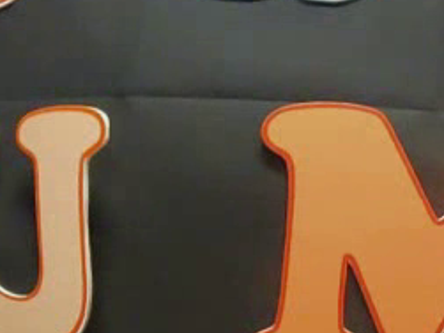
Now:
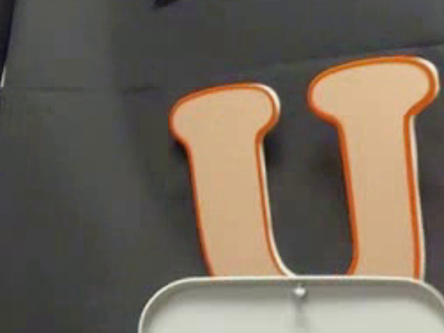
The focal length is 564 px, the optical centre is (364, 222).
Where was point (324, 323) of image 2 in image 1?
moved
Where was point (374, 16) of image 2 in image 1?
[87, 65]
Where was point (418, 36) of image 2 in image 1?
[115, 86]
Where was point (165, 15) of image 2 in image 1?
out of view
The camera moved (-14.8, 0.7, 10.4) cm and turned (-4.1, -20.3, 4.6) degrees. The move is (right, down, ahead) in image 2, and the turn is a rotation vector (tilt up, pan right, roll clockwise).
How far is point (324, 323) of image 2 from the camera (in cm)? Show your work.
In image 1: it moved, so can't triangulate
Depth by eye ≈ 35.3 cm
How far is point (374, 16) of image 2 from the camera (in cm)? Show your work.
In image 1: (87, 65)
Lens distortion: too large to triangulate
Depth by eye ≈ 61.8 cm
